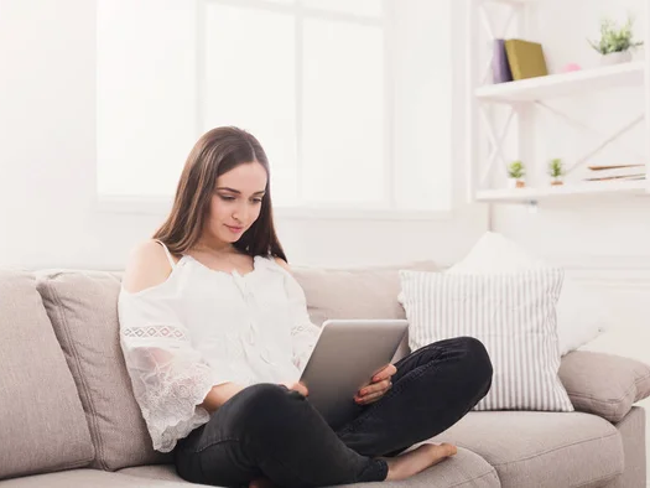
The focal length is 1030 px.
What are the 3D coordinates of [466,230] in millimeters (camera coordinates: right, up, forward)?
(561, 52, 4091)

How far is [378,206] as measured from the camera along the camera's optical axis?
4091 millimetres

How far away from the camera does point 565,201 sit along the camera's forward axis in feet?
12.8

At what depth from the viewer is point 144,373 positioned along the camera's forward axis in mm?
2171

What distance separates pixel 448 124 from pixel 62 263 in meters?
1.76

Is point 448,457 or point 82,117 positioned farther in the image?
point 82,117

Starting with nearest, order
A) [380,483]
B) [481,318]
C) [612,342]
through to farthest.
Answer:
[380,483] < [481,318] < [612,342]

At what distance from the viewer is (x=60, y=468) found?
2081 millimetres

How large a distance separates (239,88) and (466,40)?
0.94 m

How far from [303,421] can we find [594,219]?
7.37ft

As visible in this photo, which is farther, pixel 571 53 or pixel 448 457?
pixel 571 53

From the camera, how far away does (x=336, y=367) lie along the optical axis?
6.85 ft

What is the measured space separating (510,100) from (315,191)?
2.73 ft

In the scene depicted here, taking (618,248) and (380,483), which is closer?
(380,483)

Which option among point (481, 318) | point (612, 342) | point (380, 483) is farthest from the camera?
point (612, 342)

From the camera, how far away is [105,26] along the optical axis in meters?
3.45

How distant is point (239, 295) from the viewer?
2399mm

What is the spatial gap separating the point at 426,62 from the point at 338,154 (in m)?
0.52

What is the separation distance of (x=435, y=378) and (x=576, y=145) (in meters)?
1.95

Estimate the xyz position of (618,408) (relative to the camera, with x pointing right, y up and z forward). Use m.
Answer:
(0.79, -0.44, 2.76)

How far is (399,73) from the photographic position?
415cm

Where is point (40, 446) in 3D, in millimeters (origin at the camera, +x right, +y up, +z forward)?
(-554, -394, 2013)

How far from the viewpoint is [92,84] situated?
300 cm
